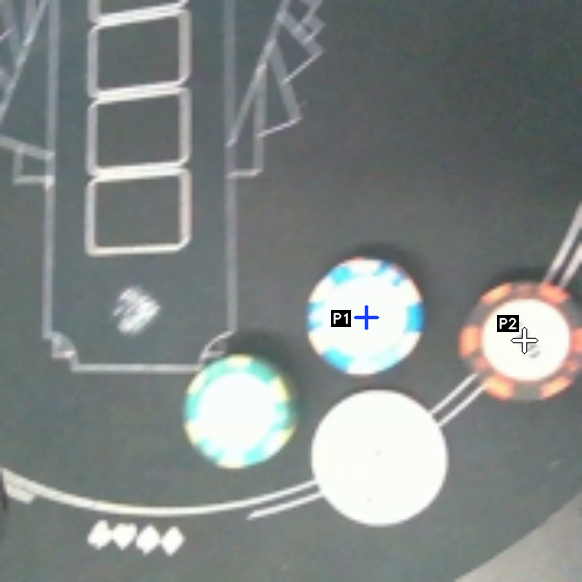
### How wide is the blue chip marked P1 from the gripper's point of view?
4.3 cm

